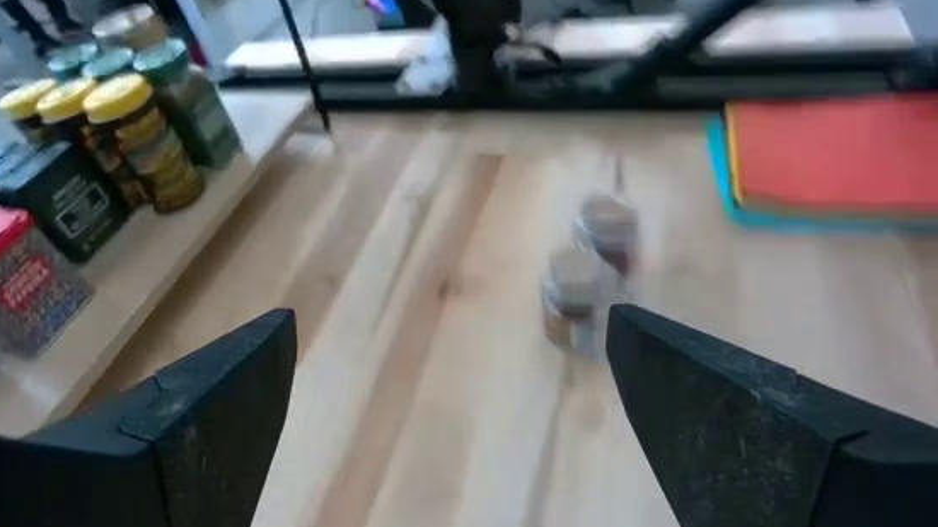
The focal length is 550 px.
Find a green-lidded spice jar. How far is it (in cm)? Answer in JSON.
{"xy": [193, 106], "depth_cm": 45.7}
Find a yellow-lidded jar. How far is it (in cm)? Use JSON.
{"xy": [19, 101], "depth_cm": 43.9}
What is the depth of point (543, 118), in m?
0.520
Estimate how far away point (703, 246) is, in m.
0.372
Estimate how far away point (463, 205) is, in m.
0.460
